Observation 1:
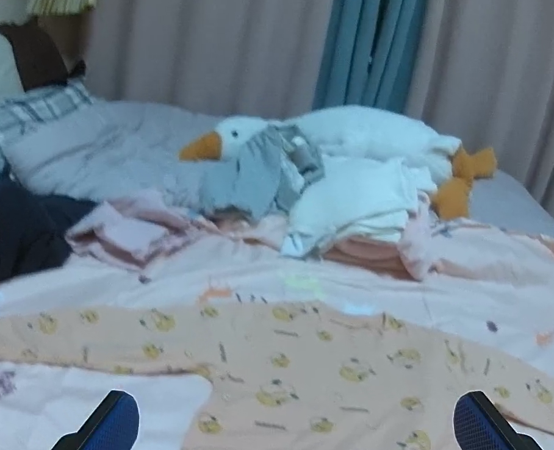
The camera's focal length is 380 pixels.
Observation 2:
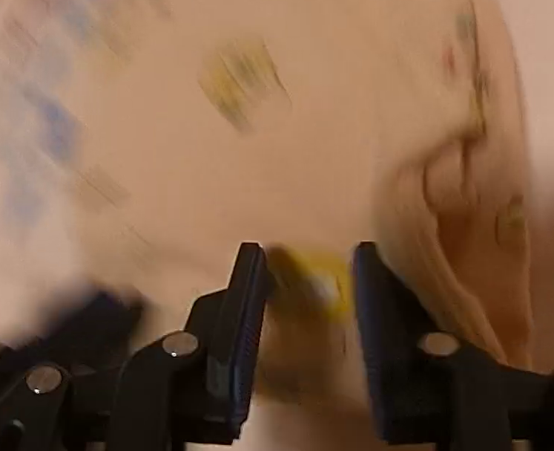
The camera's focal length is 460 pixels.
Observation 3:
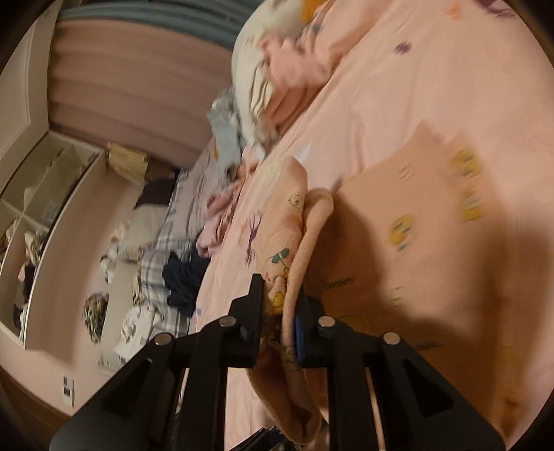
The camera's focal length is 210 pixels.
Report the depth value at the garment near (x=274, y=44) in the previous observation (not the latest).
17.6 cm
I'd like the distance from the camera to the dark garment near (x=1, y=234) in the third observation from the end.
46.6 cm
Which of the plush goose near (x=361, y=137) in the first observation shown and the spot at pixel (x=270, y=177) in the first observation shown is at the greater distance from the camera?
the plush goose near (x=361, y=137) in the first observation shown
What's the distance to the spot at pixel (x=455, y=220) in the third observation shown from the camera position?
9.8 cm
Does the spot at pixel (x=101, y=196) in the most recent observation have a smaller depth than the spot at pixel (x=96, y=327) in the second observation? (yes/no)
no
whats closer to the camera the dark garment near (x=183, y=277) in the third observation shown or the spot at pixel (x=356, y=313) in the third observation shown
the spot at pixel (x=356, y=313) in the third observation shown
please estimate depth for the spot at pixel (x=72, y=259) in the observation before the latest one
21.1 cm
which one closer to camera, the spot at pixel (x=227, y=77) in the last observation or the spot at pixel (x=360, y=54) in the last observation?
the spot at pixel (x=360, y=54) in the last observation
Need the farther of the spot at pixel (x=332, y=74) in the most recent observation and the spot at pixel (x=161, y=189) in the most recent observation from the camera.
the spot at pixel (x=161, y=189) in the most recent observation
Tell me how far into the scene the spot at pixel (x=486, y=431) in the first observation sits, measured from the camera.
7.4 cm
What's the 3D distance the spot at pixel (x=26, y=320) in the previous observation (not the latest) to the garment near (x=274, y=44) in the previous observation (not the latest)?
19.3 cm
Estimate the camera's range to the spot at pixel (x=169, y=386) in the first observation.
39.1 cm
